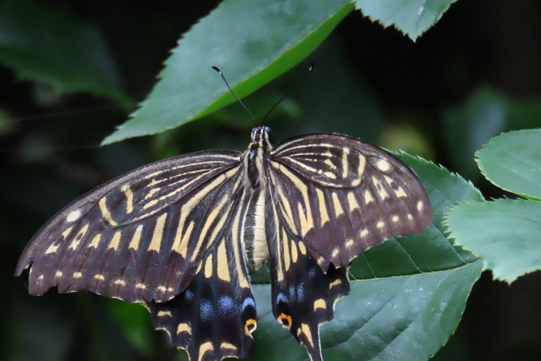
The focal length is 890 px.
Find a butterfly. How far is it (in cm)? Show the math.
Position in the image: (231, 238)
Opposite edges: (16, 272), (428, 204)
Span in pixels = sqrt((428 - 16)^2 + (272 - 204)^2) = 418 px
Physical span ≈ 8.3 cm
Depth = focal length * physical span / span in pixels = 890 * 8.3 / 418 = 17.7 cm
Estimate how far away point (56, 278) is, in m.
0.174
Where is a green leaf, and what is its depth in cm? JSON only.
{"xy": [383, 303], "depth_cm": 16.1}
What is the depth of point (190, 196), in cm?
18.8
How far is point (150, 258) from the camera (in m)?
0.179
